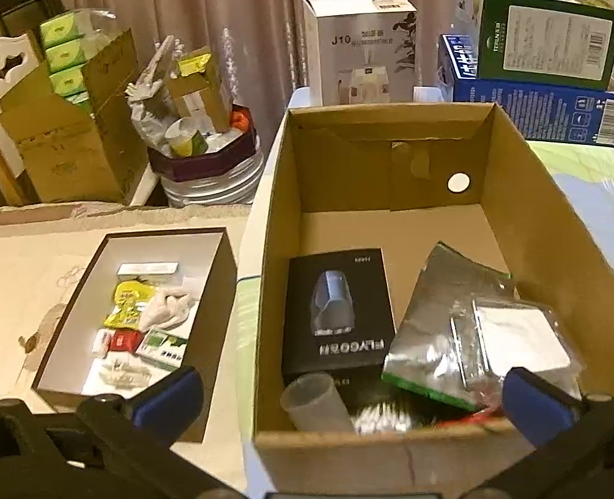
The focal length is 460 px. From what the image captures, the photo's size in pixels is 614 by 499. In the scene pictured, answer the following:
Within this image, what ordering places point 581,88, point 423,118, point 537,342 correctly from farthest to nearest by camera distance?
1. point 581,88
2. point 423,118
3. point 537,342

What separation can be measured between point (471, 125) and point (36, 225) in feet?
3.61

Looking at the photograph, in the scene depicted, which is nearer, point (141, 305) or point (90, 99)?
point (141, 305)

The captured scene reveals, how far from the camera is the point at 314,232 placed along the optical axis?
0.48 metres

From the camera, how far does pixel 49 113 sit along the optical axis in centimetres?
94.2

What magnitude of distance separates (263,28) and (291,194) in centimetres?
134.2

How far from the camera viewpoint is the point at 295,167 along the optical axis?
18.34 inches

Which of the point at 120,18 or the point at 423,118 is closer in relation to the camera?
the point at 423,118

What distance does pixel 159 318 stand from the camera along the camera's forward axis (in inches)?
29.55

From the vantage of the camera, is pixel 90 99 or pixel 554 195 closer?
pixel 554 195

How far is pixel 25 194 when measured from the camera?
114.0 centimetres

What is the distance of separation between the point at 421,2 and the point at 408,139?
4.094 feet

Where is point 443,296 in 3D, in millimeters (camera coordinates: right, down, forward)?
(101, 35, 328)

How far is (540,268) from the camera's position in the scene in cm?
33.8

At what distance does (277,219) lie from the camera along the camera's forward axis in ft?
1.10

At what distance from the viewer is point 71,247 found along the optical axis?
3.213ft

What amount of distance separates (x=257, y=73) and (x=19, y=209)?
3.188ft

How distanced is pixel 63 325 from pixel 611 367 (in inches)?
28.21

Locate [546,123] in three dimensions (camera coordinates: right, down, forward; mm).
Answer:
(339, -184, 572)

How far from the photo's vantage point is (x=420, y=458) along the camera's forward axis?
188 millimetres

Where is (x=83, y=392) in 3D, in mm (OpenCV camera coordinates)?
(-369, 227, 654)

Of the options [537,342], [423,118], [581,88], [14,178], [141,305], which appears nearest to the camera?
[537,342]

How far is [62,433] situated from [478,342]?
0.24 metres
